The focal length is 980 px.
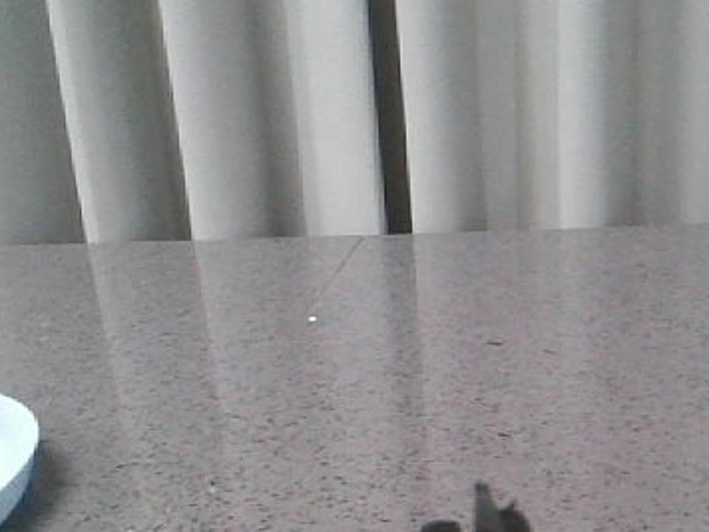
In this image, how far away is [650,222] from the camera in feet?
2.41

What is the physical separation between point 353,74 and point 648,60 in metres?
0.22

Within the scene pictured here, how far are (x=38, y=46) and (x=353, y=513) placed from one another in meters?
0.57

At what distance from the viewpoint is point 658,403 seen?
41.3cm

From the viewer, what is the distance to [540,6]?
701mm

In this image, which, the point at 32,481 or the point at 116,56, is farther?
the point at 116,56

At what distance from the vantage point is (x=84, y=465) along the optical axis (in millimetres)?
413

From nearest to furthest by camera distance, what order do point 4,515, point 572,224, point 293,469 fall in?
point 4,515, point 293,469, point 572,224

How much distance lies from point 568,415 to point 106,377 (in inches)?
9.37

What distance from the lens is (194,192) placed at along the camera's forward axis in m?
0.79

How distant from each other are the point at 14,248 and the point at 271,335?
1.135ft

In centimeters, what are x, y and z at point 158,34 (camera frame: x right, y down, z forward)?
(-14.6, -17.3, 77.6)

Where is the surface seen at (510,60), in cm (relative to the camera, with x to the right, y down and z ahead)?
(11.6, -15.1, 72.8)

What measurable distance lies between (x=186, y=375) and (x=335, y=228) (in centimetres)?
30.1

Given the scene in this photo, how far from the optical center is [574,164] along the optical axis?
715 mm

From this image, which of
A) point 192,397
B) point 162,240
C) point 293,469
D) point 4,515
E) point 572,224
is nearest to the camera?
point 4,515

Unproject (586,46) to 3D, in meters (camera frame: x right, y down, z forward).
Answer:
(0.162, -0.153, 0.684)

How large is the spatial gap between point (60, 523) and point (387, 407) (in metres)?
0.14

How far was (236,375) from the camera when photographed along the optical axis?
497 mm

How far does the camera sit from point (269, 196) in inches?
31.84

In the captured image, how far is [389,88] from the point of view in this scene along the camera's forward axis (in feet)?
2.48

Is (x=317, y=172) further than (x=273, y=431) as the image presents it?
Yes

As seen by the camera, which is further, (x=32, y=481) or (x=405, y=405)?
(x=405, y=405)
